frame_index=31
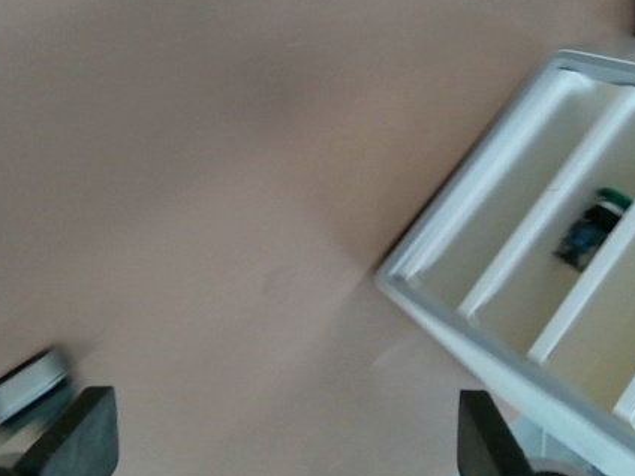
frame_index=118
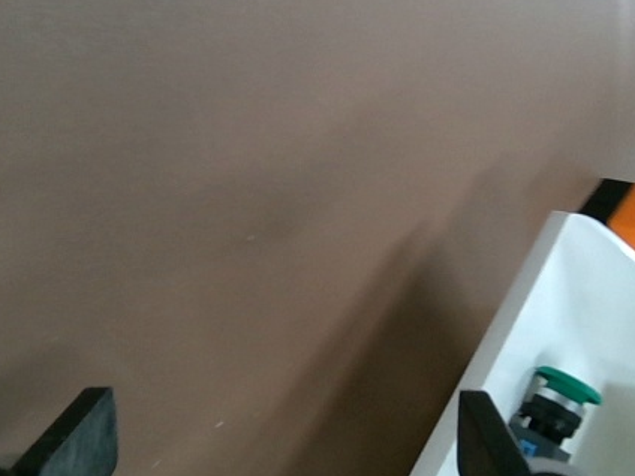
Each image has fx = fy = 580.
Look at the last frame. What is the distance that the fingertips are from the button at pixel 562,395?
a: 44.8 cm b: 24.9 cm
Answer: b
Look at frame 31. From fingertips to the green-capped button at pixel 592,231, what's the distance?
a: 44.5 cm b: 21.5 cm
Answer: a
